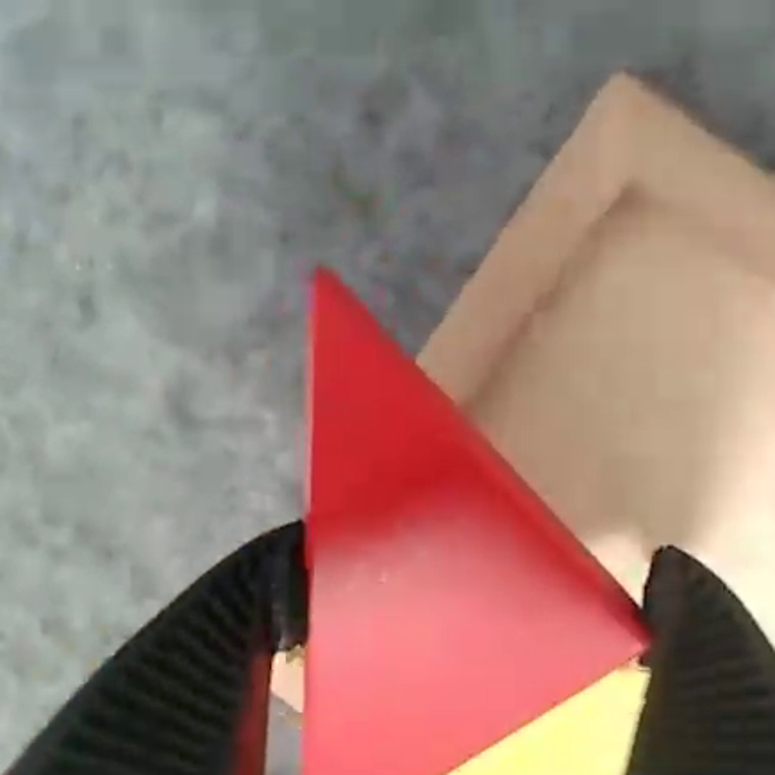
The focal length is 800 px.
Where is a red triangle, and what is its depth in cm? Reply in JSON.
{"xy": [461, 613], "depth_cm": 10.4}
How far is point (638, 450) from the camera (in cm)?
12.5
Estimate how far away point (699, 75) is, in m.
0.106
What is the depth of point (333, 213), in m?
0.128
